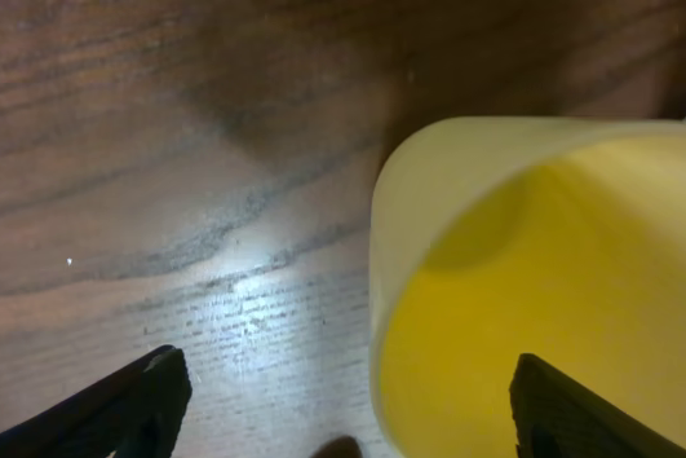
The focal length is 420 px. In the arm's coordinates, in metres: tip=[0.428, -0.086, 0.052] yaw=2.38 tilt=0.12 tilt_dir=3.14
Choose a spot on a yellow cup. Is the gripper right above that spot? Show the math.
Yellow cup: pixel (535, 196)
Where the gripper would land: (330, 268)
Offset right in the picture ≈ 0.068 m
Offset up in the picture ≈ 0.029 m
Picture right, in the arm's axes = (cos(yaw), sin(yaw)) = (cos(2.38), sin(2.38)) = (-0.724, 0.690)
Picture up, in the arm's axes = (-sin(yaw), cos(yaw)) = (-0.690, -0.724)
Move = offset right × picture right + offset up × picture up = 0.068 × (-0.724, 0.690) + 0.029 × (-0.690, -0.724) = (-0.069, 0.026) m
New position = tip + move = (0.428, -0.086) + (-0.069, 0.026) = (0.359, -0.060) m
Distance to move = √((-0.069)² + 0.026²) = 0.074 m
Lined up (within 0.02 m)? 0.074 ≥ 0.02, so no
